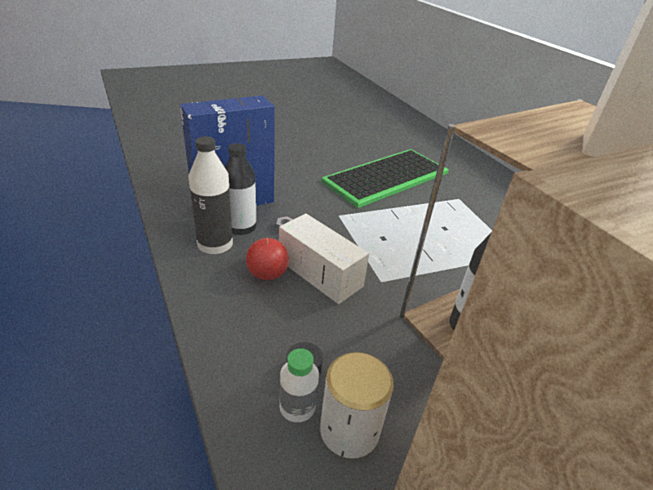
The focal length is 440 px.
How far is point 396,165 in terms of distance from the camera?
3.581ft

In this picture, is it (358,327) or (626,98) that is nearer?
(626,98)

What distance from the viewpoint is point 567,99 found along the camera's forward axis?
976 millimetres

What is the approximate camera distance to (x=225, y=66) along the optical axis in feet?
5.424

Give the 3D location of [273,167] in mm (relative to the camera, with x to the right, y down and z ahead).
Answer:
(-108, -158, 896)

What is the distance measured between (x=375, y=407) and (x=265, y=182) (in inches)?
22.26

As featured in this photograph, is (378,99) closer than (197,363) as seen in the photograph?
No

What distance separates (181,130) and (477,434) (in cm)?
109.5

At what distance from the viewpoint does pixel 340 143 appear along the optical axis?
3.956ft

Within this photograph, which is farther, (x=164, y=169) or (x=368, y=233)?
(x=164, y=169)

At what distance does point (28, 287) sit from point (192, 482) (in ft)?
3.890

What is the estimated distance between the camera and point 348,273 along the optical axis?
69.8 cm

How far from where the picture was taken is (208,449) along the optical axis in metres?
0.521

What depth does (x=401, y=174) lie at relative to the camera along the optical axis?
3.467 feet

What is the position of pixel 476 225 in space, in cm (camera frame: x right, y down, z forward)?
(31.7, -4.1, 93.7)

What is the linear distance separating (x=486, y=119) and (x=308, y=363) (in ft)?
1.187

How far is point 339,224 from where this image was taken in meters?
0.902
